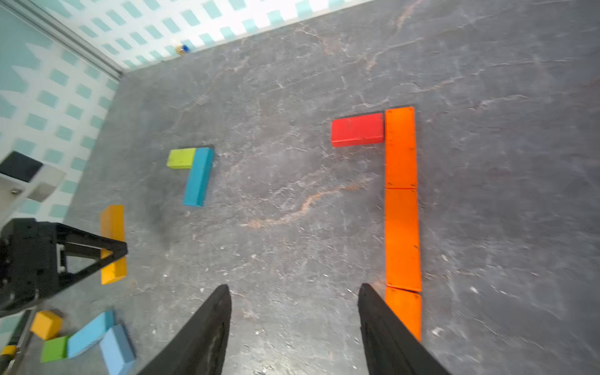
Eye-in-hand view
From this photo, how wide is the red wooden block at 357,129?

3 centimeters or so.

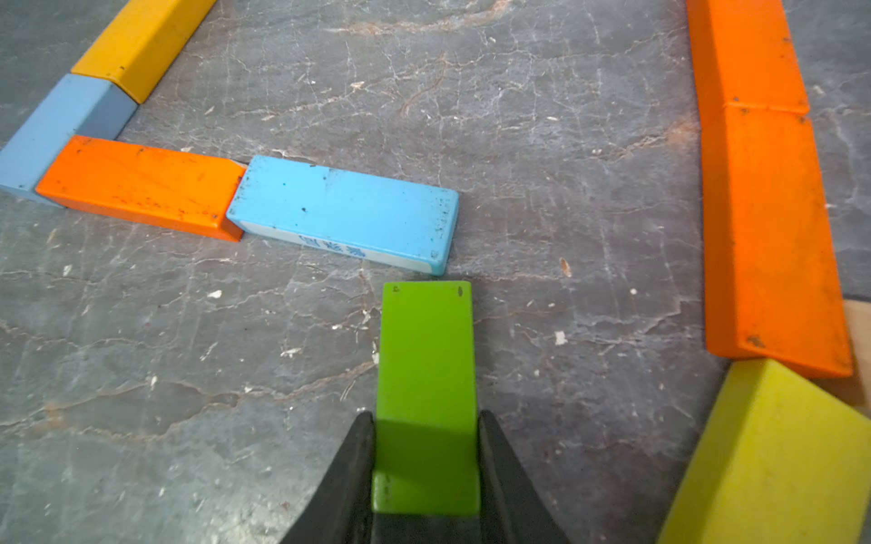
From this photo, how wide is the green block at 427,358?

3 centimeters or so.

